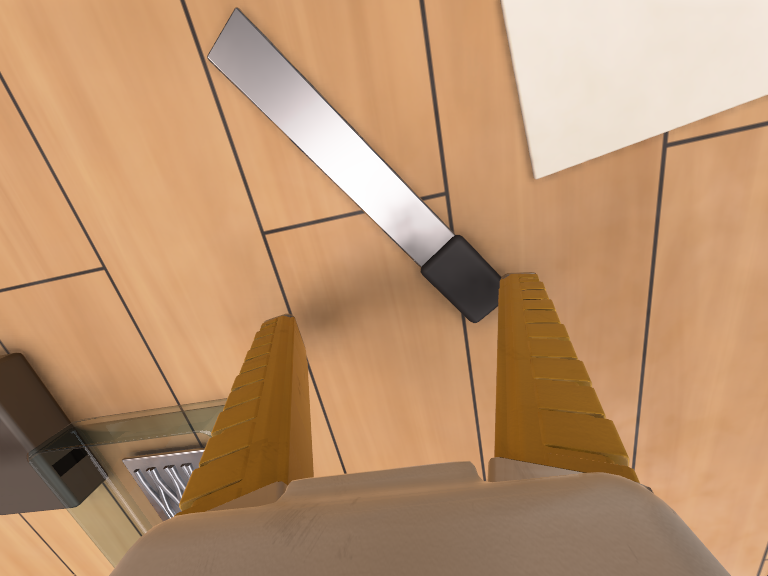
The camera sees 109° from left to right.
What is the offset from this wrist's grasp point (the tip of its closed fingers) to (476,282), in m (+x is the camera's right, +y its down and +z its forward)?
(0.051, -0.020, 0.005)

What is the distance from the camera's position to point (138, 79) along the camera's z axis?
0.154 metres

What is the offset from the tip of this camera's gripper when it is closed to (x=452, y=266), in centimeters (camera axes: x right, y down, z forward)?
(3.5, -3.0, 0.3)

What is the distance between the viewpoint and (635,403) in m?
0.206

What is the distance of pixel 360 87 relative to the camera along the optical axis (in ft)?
0.493

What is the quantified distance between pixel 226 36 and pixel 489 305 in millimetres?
210

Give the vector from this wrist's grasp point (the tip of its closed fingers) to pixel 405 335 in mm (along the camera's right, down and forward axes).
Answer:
(8, 18, 30)

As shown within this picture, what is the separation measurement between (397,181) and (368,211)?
24 millimetres

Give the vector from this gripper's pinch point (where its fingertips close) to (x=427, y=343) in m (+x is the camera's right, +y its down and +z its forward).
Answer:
(0.024, 0.024, 0.031)

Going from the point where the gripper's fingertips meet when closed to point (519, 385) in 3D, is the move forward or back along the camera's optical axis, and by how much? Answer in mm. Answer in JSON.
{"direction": "back", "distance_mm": 94}

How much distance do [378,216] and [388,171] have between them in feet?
0.086

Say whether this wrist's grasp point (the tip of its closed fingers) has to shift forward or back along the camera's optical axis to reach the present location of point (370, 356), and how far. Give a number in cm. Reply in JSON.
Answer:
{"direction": "forward", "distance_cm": 3.7}

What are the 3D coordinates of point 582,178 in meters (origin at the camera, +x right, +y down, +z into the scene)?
(0.115, -0.064, 0.159)

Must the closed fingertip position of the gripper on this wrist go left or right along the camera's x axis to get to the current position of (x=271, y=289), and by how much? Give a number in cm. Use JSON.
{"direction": "left", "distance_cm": 8.7}

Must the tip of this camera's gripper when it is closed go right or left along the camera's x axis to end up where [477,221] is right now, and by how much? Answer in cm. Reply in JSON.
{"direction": "right", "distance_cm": 5.0}

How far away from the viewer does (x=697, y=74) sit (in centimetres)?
13.8

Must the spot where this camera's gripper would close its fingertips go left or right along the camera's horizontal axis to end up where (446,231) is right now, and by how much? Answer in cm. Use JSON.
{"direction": "right", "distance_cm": 3.1}

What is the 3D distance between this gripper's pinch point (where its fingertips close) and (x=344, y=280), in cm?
4.5

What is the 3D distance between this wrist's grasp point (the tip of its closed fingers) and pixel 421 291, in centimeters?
2.9

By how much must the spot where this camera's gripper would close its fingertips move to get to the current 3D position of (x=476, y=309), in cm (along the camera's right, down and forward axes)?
(5.2, -0.2, 1.1)
